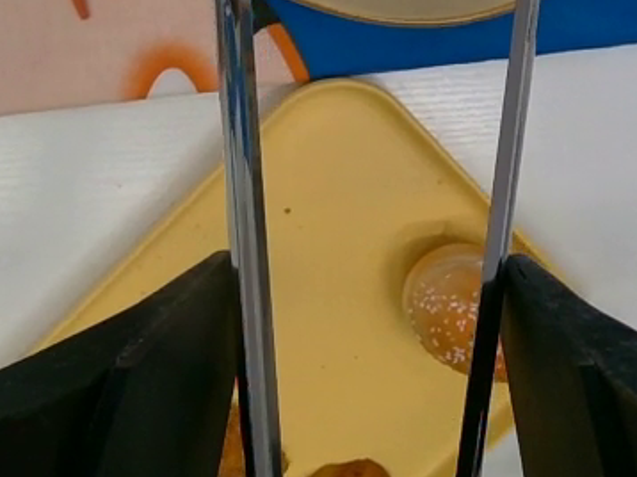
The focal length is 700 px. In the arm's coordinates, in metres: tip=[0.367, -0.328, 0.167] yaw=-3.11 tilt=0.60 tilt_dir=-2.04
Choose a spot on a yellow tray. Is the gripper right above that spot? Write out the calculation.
Yellow tray: pixel (365, 194)
Going straight down, the gripper lands at: (273, 107)
Gap right in the picture ≈ 0.039 m
Gap up in the picture ≈ -0.045 m
Picture right, in the arm's axes = (cos(yaw), sin(yaw)) = (cos(-3.11), sin(-3.11)) = (-1.000, -0.032)
Picture up, in the arm's axes = (-sin(yaw), cos(yaw)) = (0.032, -1.000)
Move = gap right · picture right + gap up · picture up = 0.039 · (-1.000, -0.032) + (-0.045) · (0.032, -1.000) = (-0.040, 0.044) m
Goal = tip + move = (0.367, -0.328) + (-0.040, 0.044) = (0.327, -0.284) m
Distance to move = √((-0.040)² + 0.044²) = 0.059 m
Lined up (within 0.02 m)? 0.059 ≥ 0.02, so no
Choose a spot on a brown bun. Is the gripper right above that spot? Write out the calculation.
Brown bun: pixel (443, 283)
Going straight down, the gripper lands at: (273, 107)
Gap right in the picture ≈ 0.065 m
Gap up in the picture ≈ -0.079 m
Picture right, in the arm's axes = (cos(yaw), sin(yaw)) = (cos(-3.11), sin(-3.11)) = (-1.000, -0.032)
Picture up, in the arm's axes = (-sin(yaw), cos(yaw)) = (0.032, -1.000)
Move = gap right · picture right + gap up · picture up = 0.065 · (-1.000, -0.032) + (-0.079) · (0.032, -1.000) = (-0.068, 0.077) m
Goal = tip + move = (0.367, -0.328) + (-0.068, 0.077) = (0.299, -0.251) m
Distance to move = √((-0.068)² + 0.077²) = 0.103 m
Lined up (within 0.02 m)? 0.103 ≥ 0.02, so no
